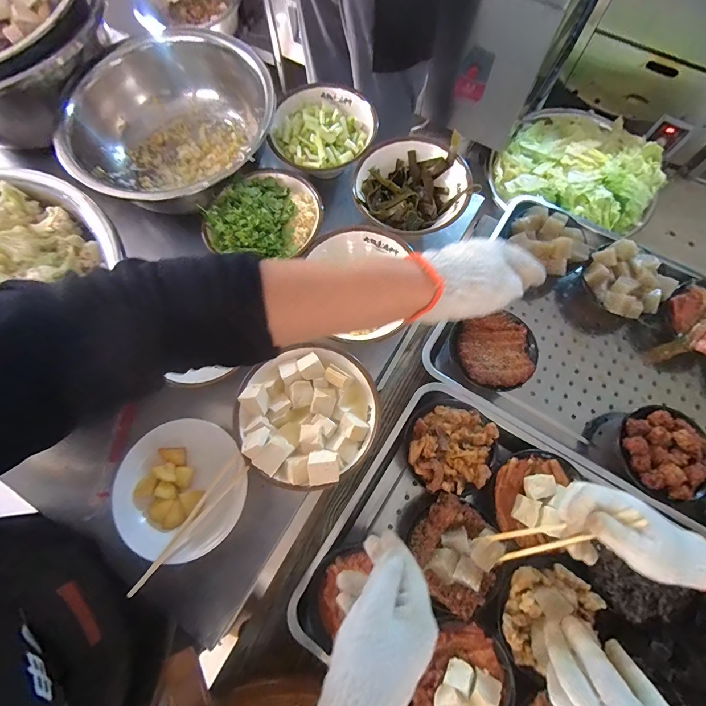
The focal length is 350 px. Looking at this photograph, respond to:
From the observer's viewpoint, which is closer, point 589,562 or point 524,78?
point 589,562

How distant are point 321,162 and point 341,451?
455 millimetres

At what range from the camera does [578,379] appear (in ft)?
1.867

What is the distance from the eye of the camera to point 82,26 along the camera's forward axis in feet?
2.009

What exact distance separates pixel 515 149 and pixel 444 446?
1.389 m

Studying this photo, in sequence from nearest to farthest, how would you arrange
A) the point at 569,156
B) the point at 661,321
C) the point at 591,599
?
the point at 591,599 → the point at 661,321 → the point at 569,156

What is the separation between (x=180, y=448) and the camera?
1.605 feet

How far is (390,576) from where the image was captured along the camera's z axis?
0.280 m

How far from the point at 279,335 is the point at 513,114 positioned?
1323 mm

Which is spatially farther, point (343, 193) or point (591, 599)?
point (343, 193)

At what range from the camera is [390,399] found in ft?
1.889

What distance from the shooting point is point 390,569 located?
28.4cm

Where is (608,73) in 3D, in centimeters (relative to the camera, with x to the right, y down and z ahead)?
(92.3, -100.9, 125.8)

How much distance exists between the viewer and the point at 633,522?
34.3 cm

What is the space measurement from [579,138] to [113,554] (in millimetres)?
1797

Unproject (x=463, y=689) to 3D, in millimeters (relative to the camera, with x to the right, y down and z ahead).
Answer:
(131, 398, 412)

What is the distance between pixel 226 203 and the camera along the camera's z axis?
534 millimetres

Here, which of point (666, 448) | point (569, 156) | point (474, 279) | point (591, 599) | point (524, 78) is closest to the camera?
point (474, 279)

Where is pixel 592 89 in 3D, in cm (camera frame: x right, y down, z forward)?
(90.5, -99.5, 131.6)

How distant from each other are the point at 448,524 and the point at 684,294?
1.697ft

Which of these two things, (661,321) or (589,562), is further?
(661,321)

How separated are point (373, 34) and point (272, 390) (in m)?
0.946

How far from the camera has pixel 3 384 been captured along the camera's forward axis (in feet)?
0.566
